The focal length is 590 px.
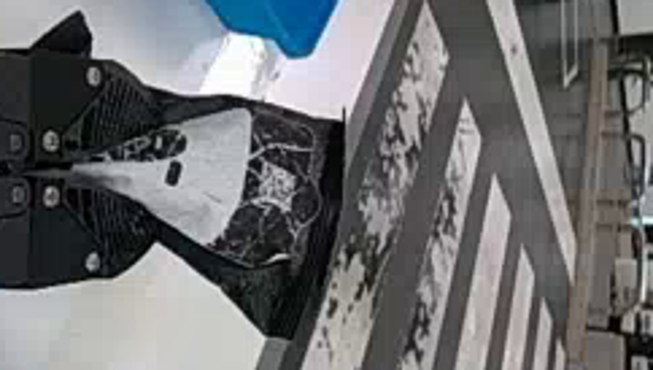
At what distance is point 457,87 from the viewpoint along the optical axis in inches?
129.28

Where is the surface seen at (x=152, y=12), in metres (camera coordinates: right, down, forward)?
(-0.134, -0.134, 0.452)

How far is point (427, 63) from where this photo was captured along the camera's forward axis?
2.912 m

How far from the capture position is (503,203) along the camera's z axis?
4.083m

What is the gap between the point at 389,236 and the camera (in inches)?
100.54

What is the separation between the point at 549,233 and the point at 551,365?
1256 millimetres

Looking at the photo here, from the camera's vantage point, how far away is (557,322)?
5.788 m

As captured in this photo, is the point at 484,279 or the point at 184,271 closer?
the point at 184,271

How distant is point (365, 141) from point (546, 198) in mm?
3532

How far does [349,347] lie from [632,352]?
7.723 meters

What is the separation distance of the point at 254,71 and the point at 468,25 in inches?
125.30

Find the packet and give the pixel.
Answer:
(233, 190)

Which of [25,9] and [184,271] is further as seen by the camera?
[184,271]

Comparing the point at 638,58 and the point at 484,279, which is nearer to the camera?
the point at 484,279

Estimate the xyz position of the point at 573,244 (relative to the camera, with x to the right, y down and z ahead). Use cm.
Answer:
(279.5, 67.1, 653.7)

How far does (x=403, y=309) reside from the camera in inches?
105.66

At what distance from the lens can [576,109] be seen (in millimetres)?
6829

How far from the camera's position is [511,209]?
4.272 meters
